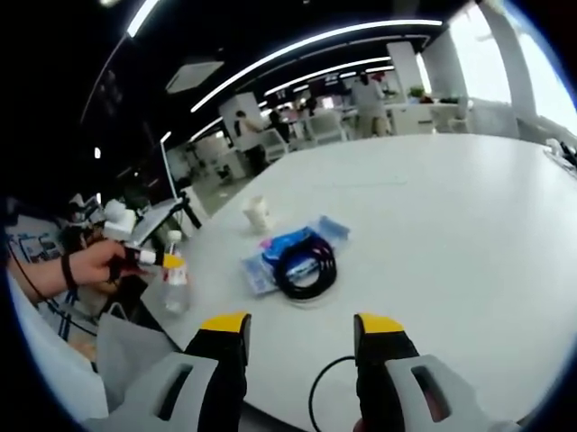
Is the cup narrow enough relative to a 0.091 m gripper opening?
yes
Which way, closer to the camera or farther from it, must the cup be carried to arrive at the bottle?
closer
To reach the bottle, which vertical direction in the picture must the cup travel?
down
